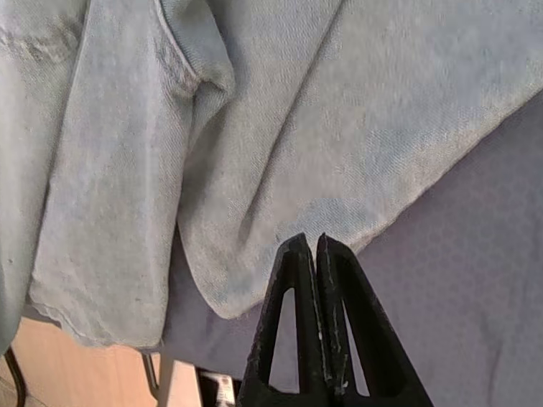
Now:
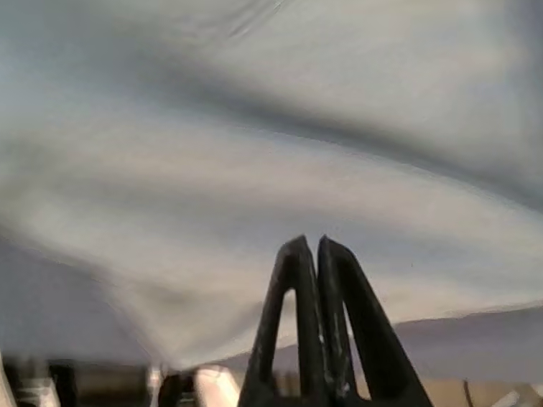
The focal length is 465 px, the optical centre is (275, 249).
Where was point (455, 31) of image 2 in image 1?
out of view
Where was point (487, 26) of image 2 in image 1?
out of view
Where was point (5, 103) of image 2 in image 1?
[391, 184]
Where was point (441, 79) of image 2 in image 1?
out of view
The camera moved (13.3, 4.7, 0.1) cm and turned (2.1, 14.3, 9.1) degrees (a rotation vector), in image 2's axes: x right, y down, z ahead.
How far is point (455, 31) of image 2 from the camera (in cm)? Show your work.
Same point in image 1: out of view, so can't triangulate
Estimated depth ≈ 23.8 cm
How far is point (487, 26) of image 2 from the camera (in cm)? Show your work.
Same point in image 1: out of view, so can't triangulate
Estimated depth ≈ 23.9 cm
